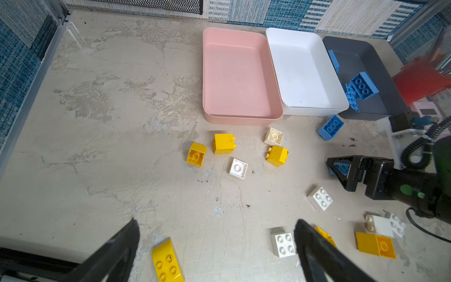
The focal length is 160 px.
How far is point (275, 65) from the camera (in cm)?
47.4
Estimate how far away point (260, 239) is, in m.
0.293
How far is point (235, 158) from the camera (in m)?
0.331
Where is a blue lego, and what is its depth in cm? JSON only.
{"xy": [329, 128], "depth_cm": 38.9}
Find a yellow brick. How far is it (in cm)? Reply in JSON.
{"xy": [165, 261], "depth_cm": 24.5}
